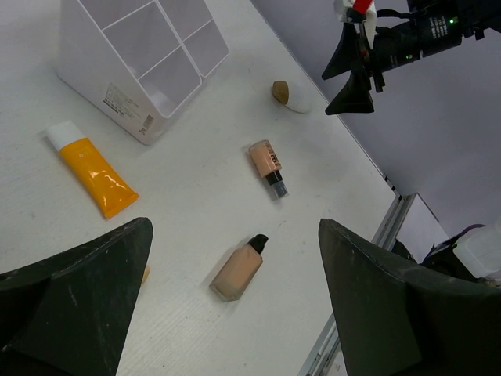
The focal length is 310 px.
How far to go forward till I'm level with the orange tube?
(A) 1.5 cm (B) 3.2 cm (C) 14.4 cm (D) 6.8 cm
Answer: (C)
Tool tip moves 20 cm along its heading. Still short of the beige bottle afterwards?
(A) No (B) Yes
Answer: (A)
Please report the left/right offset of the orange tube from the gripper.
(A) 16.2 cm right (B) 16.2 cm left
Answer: (B)
